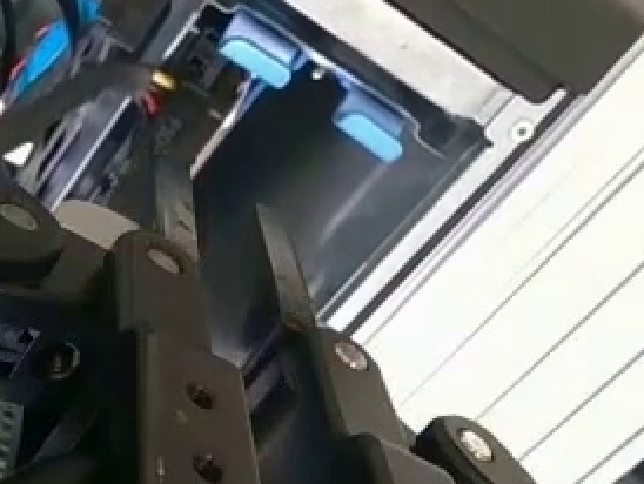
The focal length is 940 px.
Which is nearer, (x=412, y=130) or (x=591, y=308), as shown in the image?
(x=412, y=130)

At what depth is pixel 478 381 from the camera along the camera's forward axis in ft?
1.522

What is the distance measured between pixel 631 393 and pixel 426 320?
0.385ft

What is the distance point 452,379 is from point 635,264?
3.81 inches

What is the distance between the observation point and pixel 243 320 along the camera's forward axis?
0.461 ft

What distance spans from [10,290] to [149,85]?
0.358 ft

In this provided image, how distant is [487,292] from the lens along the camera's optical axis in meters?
0.436

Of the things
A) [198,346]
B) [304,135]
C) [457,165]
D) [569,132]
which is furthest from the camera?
[569,132]

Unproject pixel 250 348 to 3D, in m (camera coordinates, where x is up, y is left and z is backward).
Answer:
(-0.015, 0.011, -0.135)

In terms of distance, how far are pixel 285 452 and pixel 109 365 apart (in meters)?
0.028

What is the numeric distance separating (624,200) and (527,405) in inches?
4.59

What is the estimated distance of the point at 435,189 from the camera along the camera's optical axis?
22.3 cm

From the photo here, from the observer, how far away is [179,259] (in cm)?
12.2

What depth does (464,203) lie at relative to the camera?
21.8 cm

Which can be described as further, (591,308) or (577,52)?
(591,308)

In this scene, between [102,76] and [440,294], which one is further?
[440,294]

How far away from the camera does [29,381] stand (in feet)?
0.350

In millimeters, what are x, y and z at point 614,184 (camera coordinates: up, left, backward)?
(24, -121, -414)

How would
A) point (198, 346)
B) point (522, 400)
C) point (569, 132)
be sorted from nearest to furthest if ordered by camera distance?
point (198, 346)
point (569, 132)
point (522, 400)

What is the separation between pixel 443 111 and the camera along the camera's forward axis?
21.3 cm

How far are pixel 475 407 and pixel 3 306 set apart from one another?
395mm

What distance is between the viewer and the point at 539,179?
0.408 metres

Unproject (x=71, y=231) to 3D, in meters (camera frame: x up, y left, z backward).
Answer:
(0.001, 0.033, -0.119)
